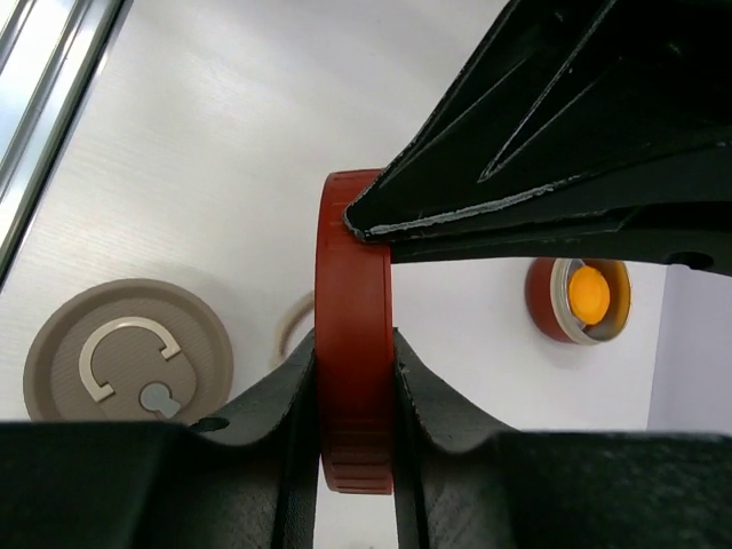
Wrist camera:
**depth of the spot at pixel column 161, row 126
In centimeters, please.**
Roughly 34.8 centimeters

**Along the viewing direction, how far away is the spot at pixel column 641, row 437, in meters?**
Roughly 0.033 meters

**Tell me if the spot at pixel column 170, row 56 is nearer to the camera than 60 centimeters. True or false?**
True

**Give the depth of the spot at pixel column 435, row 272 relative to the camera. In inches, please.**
Roughly 17.7 inches

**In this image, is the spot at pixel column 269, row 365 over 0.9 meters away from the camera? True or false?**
False

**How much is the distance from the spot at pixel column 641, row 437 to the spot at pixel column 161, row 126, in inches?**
Roughly 15.2 inches

